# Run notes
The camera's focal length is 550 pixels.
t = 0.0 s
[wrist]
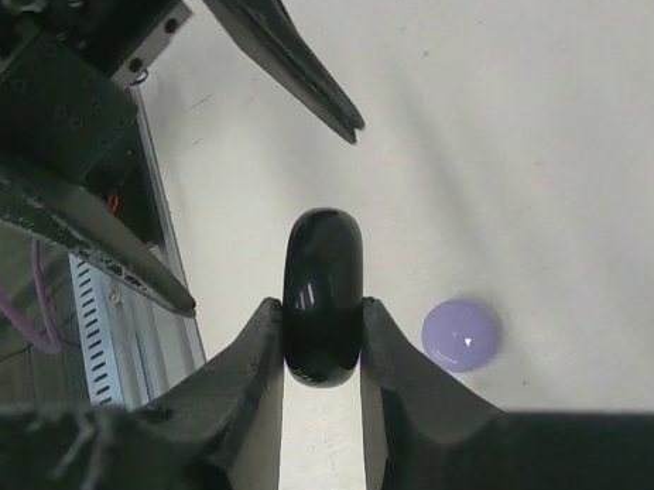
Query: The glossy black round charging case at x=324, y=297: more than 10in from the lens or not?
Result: no
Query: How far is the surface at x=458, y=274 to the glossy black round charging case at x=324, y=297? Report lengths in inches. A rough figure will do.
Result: 11in
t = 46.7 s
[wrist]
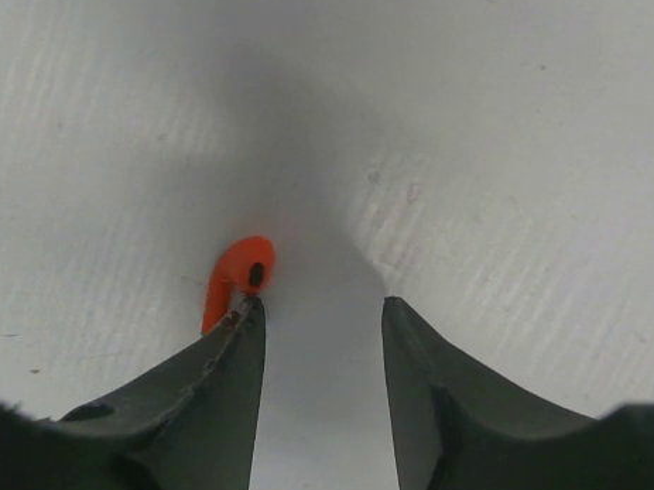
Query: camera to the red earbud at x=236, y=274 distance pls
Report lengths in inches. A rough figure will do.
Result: 6in
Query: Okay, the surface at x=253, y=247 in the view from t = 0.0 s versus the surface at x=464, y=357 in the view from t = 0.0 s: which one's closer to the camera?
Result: the surface at x=464, y=357 in the view from t = 0.0 s
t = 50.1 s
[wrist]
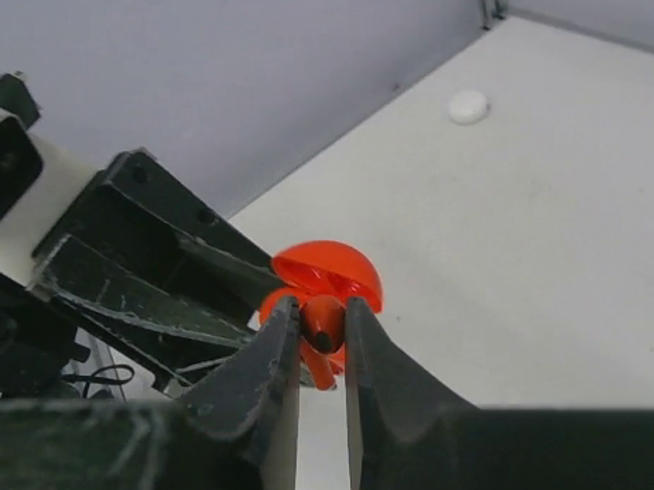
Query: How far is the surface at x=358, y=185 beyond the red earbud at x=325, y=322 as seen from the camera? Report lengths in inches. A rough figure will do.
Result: 20in
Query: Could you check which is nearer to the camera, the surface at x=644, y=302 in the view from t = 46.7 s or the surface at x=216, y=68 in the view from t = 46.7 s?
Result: the surface at x=216, y=68 in the view from t = 46.7 s
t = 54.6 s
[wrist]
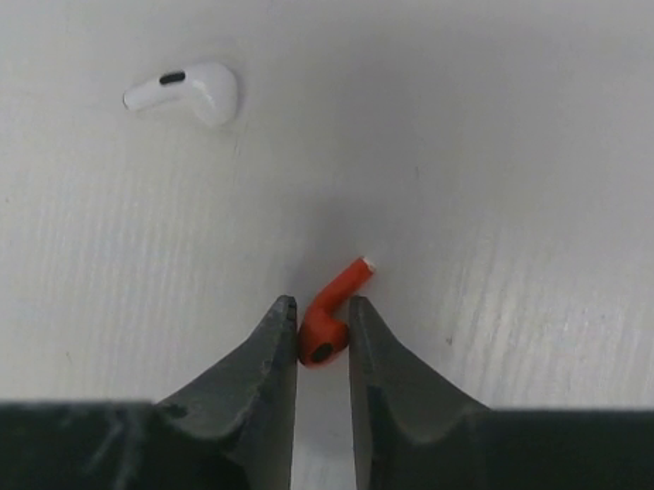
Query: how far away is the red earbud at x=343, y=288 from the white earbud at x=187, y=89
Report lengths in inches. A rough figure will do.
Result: 3in
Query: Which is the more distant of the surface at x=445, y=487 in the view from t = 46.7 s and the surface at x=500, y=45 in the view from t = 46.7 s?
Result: the surface at x=500, y=45 in the view from t = 46.7 s
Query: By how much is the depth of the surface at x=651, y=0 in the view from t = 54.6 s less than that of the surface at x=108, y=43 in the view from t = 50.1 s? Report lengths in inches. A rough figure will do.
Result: 19in
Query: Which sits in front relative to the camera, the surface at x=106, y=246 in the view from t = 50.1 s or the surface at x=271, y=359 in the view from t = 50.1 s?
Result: the surface at x=271, y=359 in the view from t = 50.1 s
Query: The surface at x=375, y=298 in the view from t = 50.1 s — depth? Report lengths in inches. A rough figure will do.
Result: 8in
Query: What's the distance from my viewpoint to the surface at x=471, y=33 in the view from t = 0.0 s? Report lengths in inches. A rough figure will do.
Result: 17in
